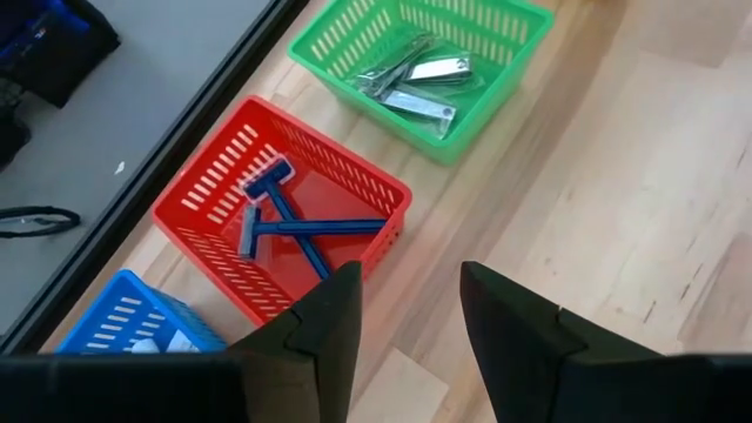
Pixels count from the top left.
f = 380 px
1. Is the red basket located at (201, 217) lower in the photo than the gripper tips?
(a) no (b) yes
a
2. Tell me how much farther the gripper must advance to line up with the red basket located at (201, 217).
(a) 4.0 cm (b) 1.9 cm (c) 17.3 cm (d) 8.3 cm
c
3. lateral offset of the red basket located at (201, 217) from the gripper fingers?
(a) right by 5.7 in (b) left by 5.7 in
b
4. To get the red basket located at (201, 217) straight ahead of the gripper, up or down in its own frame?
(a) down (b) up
a
